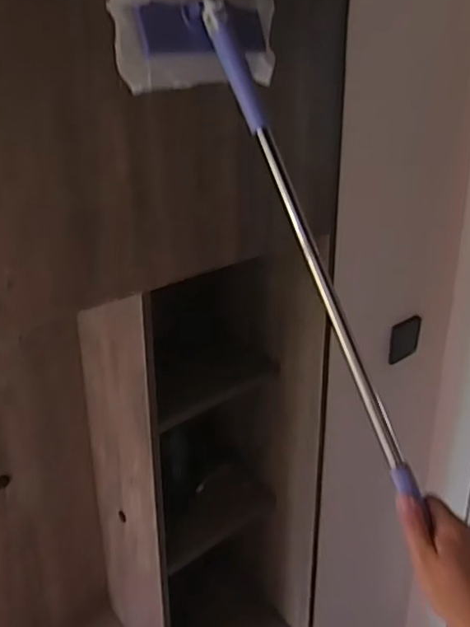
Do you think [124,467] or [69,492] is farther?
[69,492]

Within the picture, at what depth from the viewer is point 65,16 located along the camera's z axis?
0.593m

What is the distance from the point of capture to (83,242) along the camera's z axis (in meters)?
0.721

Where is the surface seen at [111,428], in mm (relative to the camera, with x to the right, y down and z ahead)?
(-238, 216, 1190)

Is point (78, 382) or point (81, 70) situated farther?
point (78, 382)

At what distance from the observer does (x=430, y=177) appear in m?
1.259

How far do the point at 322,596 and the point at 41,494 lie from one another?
1.114 meters

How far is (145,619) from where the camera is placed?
135.3 cm

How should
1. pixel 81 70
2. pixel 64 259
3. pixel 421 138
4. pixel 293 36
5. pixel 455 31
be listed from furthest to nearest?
pixel 421 138
pixel 455 31
pixel 293 36
pixel 64 259
pixel 81 70

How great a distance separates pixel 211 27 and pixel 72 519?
111.5 centimetres

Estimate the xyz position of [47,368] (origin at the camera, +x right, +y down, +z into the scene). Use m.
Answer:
(-0.359, 0.102, 1.168)

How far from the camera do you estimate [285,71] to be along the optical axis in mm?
822

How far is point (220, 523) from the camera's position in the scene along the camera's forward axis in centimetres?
137.5

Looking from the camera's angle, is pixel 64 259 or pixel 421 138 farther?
pixel 421 138

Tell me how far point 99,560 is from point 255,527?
377 millimetres

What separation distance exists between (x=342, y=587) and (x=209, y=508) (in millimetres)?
859

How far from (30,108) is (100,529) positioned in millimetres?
1066

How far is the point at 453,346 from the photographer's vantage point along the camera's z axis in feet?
4.508

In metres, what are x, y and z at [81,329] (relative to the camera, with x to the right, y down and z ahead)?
(-0.297, 0.027, 1.171)

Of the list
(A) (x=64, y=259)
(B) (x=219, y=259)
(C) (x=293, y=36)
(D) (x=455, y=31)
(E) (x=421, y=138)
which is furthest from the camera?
(E) (x=421, y=138)

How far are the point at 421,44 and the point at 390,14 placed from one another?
0.288 ft

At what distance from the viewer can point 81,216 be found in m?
0.703

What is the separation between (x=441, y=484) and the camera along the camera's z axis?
4.874 ft
